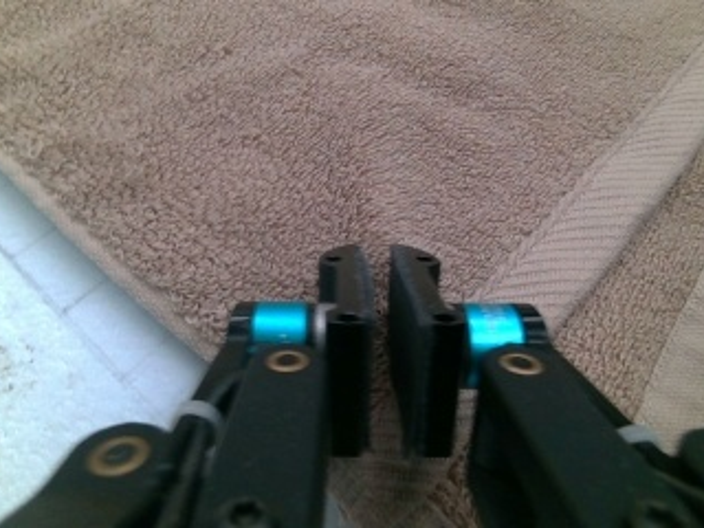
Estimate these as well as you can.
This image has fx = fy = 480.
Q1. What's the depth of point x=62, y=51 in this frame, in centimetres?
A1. 15.1 cm

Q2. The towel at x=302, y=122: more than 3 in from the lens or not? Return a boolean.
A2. true

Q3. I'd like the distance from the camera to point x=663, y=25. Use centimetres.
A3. 19.6 cm

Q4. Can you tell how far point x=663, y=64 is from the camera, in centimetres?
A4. 18.2 cm

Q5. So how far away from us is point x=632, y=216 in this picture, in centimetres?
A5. 12.7 cm

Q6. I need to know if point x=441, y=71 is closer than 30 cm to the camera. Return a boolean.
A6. true

